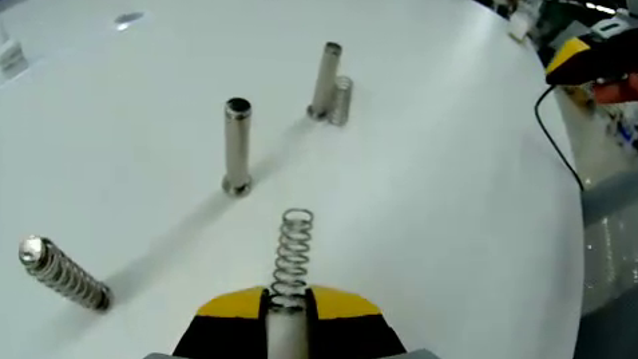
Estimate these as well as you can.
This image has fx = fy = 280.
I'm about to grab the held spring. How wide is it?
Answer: Something like 16 millimetres.
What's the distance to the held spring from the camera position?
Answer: It's roughly 138 millimetres from the lens.
